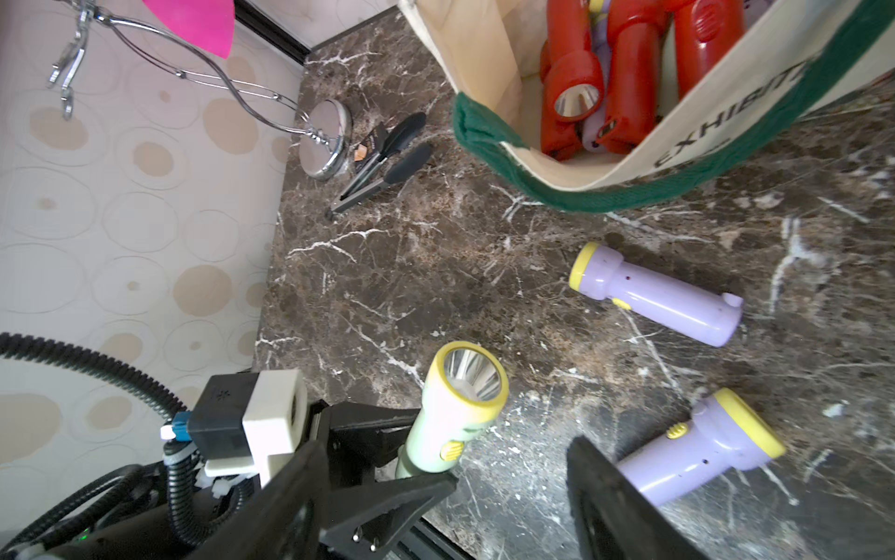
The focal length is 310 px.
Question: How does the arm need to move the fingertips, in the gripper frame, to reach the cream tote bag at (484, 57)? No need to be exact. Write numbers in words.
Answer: three centimetres right, twelve centimetres up and twenty-four centimetres forward

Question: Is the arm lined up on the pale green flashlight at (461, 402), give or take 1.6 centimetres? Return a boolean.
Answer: false

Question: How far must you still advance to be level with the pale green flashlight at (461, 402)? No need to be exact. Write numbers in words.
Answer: six centimetres

